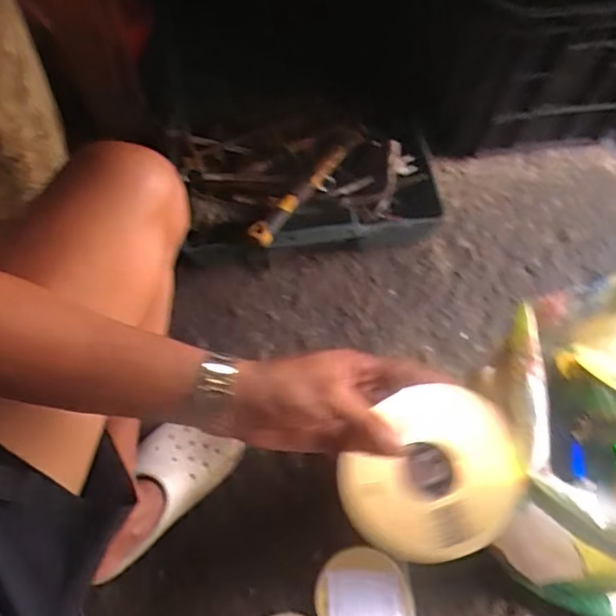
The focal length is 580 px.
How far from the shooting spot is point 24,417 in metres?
0.485

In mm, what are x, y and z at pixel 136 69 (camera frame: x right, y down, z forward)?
(-311, -432, 1050)

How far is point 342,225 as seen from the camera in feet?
2.916

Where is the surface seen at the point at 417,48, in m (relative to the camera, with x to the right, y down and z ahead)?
(0.186, -0.440, 0.984)

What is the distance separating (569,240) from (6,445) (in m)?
0.873

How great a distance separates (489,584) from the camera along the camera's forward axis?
74.9 centimetres

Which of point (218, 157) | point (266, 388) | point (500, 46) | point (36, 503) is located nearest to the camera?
point (266, 388)

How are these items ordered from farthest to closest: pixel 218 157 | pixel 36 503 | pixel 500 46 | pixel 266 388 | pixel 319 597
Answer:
pixel 218 157
pixel 500 46
pixel 319 597
pixel 36 503
pixel 266 388

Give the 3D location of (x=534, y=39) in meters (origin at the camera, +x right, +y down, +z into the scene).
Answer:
(0.333, -0.396, 0.854)

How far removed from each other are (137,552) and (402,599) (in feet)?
1.102

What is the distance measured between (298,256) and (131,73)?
1.583ft

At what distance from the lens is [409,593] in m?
0.740

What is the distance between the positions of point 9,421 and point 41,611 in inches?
6.20

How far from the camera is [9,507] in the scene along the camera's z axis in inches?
18.25

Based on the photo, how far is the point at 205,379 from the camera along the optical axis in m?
0.405

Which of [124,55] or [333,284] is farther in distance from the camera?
[124,55]

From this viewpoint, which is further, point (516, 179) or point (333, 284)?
point (516, 179)

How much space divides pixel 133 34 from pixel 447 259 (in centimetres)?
66.8

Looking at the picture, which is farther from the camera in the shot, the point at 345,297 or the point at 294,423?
the point at 345,297

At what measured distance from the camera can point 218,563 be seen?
748 millimetres

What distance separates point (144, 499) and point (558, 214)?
81.2 cm

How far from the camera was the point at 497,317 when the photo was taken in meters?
0.908

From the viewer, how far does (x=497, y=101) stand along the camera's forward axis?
94.7cm
